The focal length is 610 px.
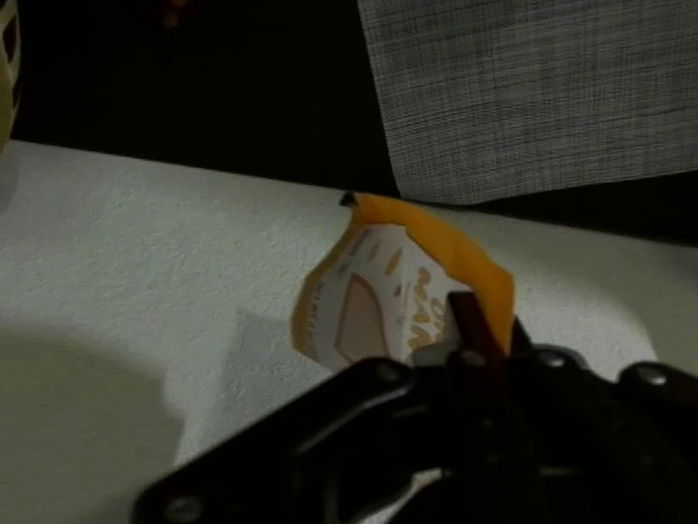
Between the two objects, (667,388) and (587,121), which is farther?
(587,121)

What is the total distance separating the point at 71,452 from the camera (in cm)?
40.2

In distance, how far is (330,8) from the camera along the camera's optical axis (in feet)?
1.659

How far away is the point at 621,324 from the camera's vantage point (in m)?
0.567

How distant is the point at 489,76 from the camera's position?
53.3cm

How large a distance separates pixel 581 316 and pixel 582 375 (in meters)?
0.477

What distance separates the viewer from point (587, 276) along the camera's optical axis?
60.3cm

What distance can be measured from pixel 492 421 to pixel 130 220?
0.509m

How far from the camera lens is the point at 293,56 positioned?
1.758 feet

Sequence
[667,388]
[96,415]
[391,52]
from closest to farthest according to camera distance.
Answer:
[667,388] → [96,415] → [391,52]

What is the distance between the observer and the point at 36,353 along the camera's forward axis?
44.7 cm

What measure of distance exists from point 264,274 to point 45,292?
6.74 inches

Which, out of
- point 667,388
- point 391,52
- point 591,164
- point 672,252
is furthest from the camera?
point 672,252

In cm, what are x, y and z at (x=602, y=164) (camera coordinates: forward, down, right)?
(58.3, -9.4, 24.5)

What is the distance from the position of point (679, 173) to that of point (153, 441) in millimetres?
532

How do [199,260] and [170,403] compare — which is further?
[199,260]

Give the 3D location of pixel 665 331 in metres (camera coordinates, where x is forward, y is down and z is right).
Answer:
(0.569, 0.066, 0.299)

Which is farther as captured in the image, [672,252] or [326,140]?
[672,252]

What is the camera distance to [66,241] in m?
0.524

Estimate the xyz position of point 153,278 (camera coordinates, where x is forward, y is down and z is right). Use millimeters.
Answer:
(507, 13, -161)

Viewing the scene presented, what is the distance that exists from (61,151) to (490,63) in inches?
16.57

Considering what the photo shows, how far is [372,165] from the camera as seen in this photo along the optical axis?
23.65 inches

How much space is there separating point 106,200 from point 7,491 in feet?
0.897
